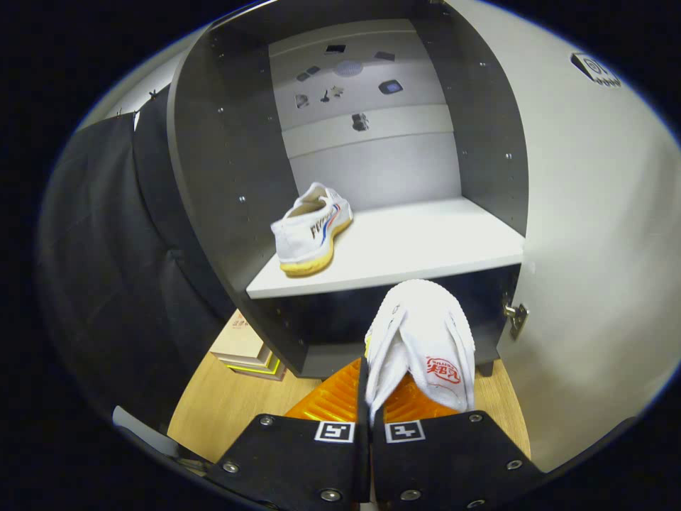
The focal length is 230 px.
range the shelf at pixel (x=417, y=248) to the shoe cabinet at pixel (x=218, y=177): 26 cm
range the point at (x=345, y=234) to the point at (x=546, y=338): 31 cm
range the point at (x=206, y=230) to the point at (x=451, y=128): 45 cm
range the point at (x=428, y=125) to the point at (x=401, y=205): 20 cm
